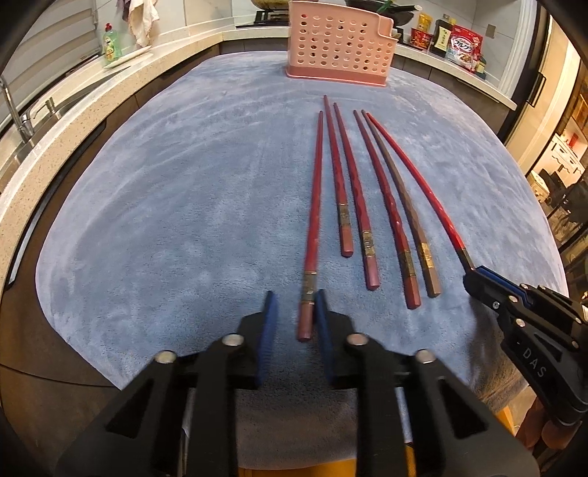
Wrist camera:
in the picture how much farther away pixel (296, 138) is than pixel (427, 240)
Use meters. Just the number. 0.052
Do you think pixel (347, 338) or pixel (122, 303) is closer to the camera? pixel (347, 338)
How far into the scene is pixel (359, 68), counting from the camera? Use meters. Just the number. 0.294
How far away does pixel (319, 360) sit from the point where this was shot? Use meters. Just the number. 0.107
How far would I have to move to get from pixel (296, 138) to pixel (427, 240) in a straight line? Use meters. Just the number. 0.150
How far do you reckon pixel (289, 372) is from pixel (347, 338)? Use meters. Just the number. 0.047
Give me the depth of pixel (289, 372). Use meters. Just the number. 0.103
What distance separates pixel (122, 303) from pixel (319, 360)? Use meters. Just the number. 0.129
